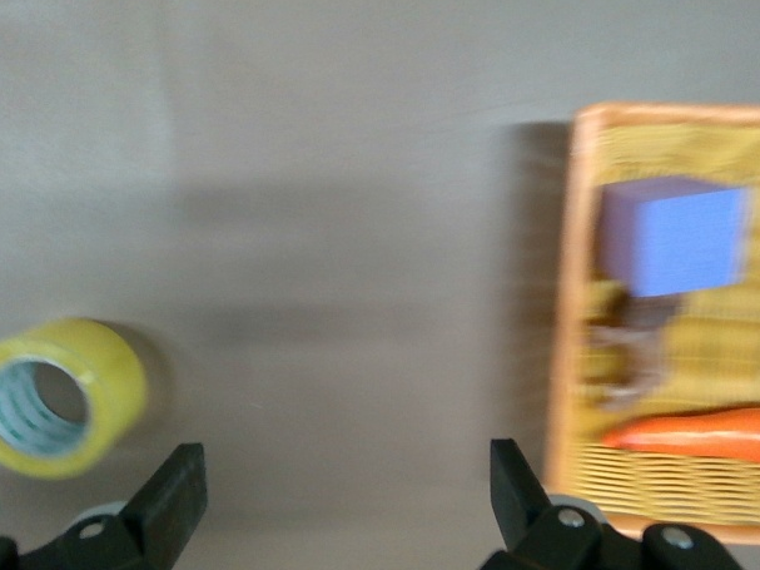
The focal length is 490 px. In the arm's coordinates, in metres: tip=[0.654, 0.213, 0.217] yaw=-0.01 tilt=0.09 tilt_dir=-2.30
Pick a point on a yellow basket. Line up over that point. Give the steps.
Yellow basket: at (723, 343)
Where the gripper would land: (381, 300)
Error right in the picture ≈ 0.259 m
Error up in the picture ≈ -0.035 m
Picture right, in the arm's axes = (cos(yaw), sin(yaw)) = (cos(-0.01), sin(-0.01)) = (1.000, -0.010)
Picture up, in the arm's axes = (-sin(yaw), cos(yaw)) = (0.010, 1.000)
Move = error right * picture right + error up * picture up = 0.259 * (1.000, -0.010) + (-0.035) * (0.010, 1.000) = (0.259, -0.038) m
Target = tip + move = (0.654, 0.213) + (0.259, -0.038) = (0.913, 0.175) m
Distance to move = sqrt(0.259^2 + (-0.038)^2) = 0.262 m
Lined up before the move (within 0.02 m)? 0.262 >= 0.02, so no
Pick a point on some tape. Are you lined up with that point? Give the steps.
Tape: at (26, 437)
Where the gripper would land: (381, 300)
Error right in the picture ≈ -0.257 m
Error up in the picture ≈ -0.090 m
Picture right, in the arm's axes = (cos(yaw), sin(yaw)) = (cos(-0.01), sin(-0.01)) = (1.000, -0.010)
Picture up, in the arm's axes = (-sin(yaw), cos(yaw)) = (0.010, 1.000)
Move = error right * picture right + error up * picture up = -0.257 * (1.000, -0.010) + (-0.090) * (0.010, 1.000) = (-0.258, -0.087) m
Target = tip + move = (0.654, 0.213) + (-0.258, -0.087) = (0.396, 0.126) m
Distance to move = sqrt((-0.258)^2 + (-0.087)^2) = 0.272 m
Lined up (within 0.02 m)? 0.272 >= 0.02, so no
